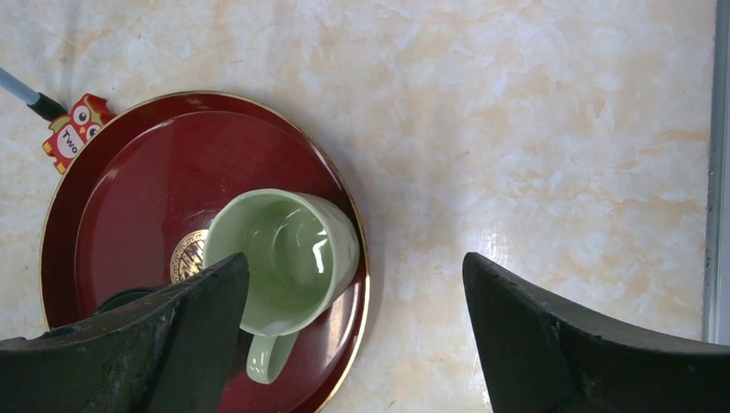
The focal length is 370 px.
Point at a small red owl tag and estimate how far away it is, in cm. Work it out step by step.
Position in the image: (74, 126)
Opposite edges: (50, 155), (101, 98)
Size in pixels = √((101 − 50)² + (155 − 98)²) = 76 px
Actual size ≈ 7.1 cm
Distance = focal length × actual size ÷ size in pixels = 370 × 7.1 ÷ 76 = 34.6 cm
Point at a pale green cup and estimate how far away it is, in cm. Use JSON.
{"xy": [285, 227], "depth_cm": 30.3}
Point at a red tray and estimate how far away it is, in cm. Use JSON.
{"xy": [199, 146], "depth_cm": 32.9}
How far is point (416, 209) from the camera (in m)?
0.297
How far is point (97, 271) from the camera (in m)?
0.349
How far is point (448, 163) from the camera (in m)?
0.292
